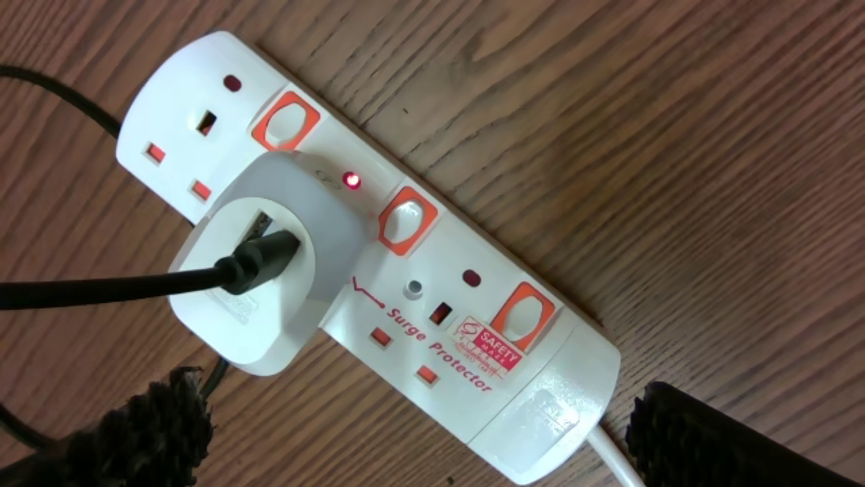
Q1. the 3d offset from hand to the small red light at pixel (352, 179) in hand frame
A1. left by 2.7 centimetres, up by 2.7 centimetres and forward by 7.7 centimetres

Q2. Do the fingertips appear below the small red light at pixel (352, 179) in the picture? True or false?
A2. true

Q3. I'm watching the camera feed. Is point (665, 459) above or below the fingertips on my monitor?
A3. below

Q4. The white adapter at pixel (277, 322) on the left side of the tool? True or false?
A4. true

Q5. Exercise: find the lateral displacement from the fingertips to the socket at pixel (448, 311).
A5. right by 0.7 centimetres

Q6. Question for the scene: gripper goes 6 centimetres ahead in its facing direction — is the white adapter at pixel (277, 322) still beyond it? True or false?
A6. false

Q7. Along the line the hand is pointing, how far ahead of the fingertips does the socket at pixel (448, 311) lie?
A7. 6.0 centimetres

